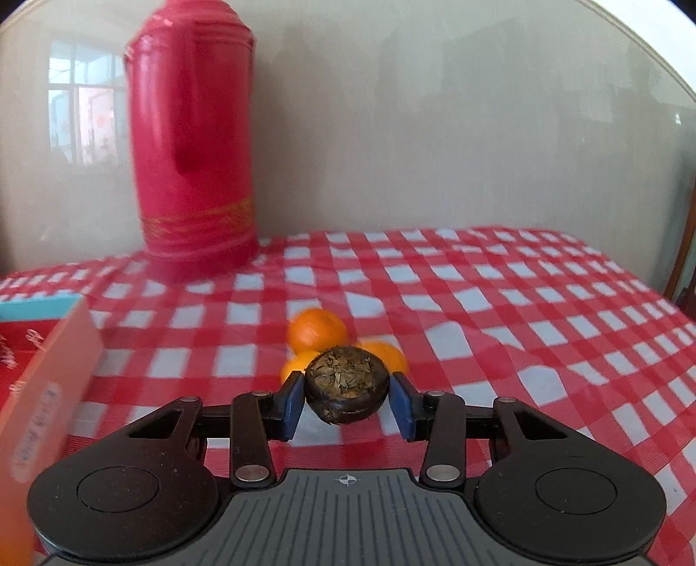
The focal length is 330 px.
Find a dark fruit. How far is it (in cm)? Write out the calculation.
Pixel: (346, 382)
Endpoints: (305, 385), (388, 385)
Span in the image = 388 - 305 = 83 px
Actual span ≈ 3.5 cm
Depth = focal length * actual span / span in the image = 330 * 3.5 / 83 = 13.9 cm
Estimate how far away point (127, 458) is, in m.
0.056
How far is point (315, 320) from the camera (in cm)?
21.8
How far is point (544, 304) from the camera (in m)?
0.305
